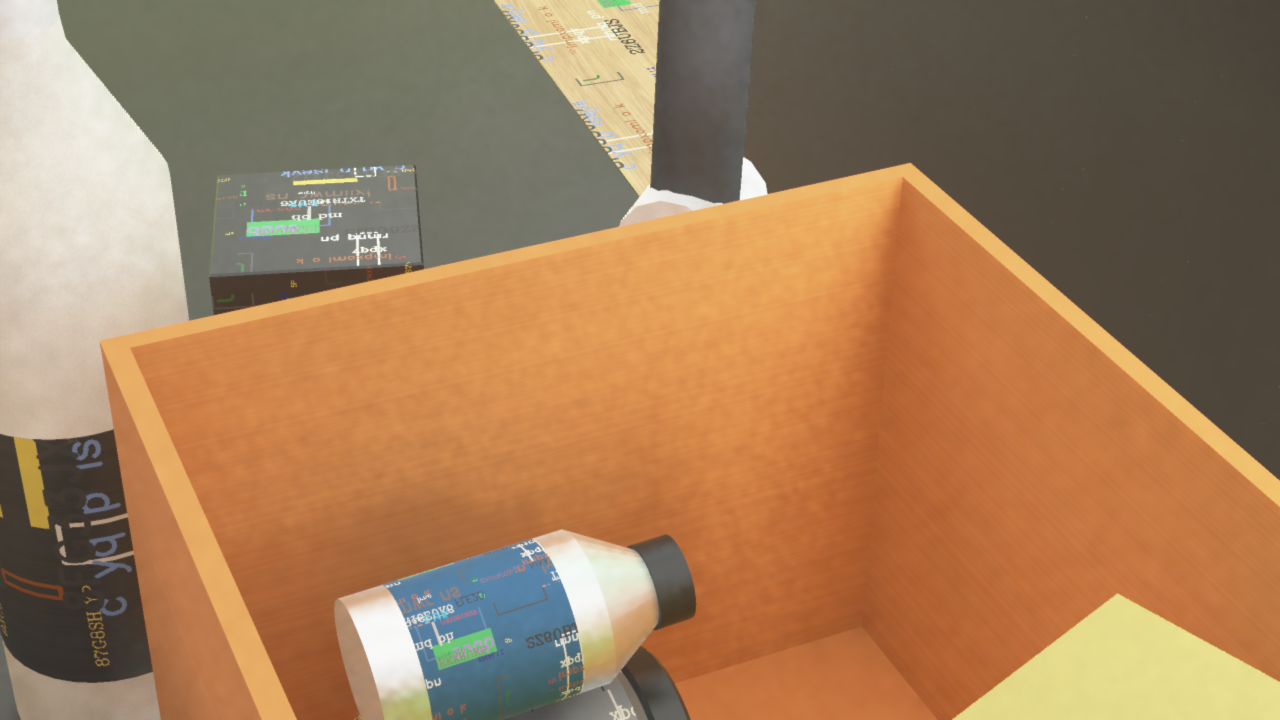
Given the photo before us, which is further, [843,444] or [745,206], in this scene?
[843,444]

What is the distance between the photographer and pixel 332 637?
0.761 meters

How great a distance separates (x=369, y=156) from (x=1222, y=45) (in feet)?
1.644

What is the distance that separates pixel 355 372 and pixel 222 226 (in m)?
0.109

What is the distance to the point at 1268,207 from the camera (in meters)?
1.184

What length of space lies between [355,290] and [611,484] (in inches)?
5.51

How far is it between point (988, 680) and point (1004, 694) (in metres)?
0.215

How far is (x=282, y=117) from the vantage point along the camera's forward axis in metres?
1.275

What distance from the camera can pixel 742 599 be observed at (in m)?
0.842

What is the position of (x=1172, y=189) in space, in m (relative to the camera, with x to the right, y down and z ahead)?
(0.327, -0.105, 1.274)

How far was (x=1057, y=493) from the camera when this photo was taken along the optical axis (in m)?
0.711

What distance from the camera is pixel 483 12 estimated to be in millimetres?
1405

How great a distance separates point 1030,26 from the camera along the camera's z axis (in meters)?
1.401

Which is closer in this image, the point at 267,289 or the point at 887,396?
the point at 267,289

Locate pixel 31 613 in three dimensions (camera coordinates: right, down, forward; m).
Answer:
(-0.229, 0.095, 0.780)

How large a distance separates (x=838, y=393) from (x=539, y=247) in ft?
0.496

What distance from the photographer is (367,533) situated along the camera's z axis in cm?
74.2

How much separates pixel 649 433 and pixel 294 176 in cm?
17.3

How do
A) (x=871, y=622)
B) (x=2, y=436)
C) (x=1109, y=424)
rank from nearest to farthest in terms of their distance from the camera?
1. (x=1109, y=424)
2. (x=2, y=436)
3. (x=871, y=622)

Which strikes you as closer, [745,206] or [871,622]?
[745,206]

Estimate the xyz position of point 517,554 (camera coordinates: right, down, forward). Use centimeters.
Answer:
(-4.0, 6.3, 67.8)

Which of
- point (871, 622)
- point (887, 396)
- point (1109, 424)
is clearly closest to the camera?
point (1109, 424)

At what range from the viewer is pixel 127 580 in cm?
77.2
